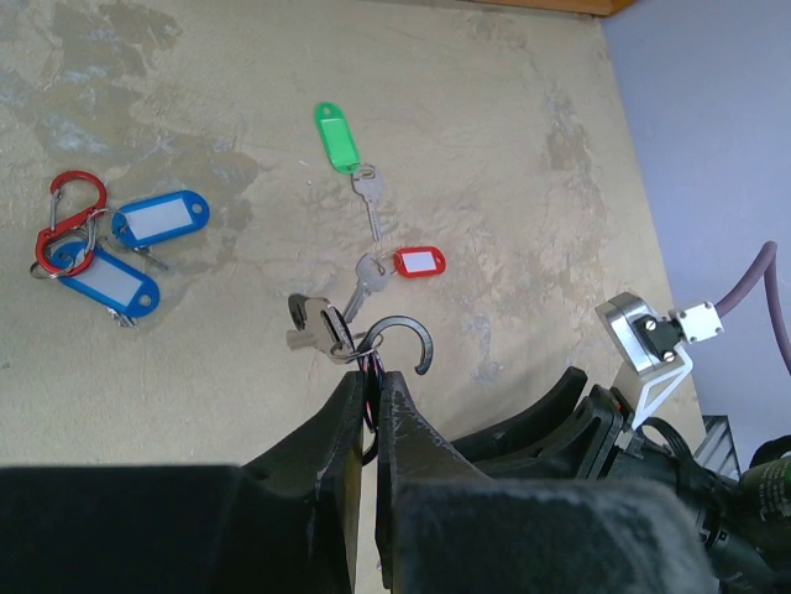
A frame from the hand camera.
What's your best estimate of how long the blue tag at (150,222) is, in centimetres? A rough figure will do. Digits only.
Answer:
5
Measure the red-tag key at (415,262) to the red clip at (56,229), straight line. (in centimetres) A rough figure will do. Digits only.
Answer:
21
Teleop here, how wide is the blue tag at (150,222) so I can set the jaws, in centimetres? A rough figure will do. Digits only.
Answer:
2
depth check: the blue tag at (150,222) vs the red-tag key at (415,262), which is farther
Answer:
red-tag key
